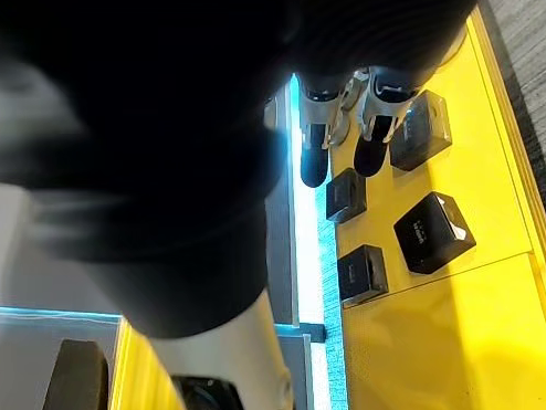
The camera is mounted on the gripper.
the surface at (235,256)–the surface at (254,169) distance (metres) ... 0.022
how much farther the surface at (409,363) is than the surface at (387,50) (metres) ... 0.436
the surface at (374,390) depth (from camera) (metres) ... 0.575
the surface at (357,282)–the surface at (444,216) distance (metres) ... 0.212
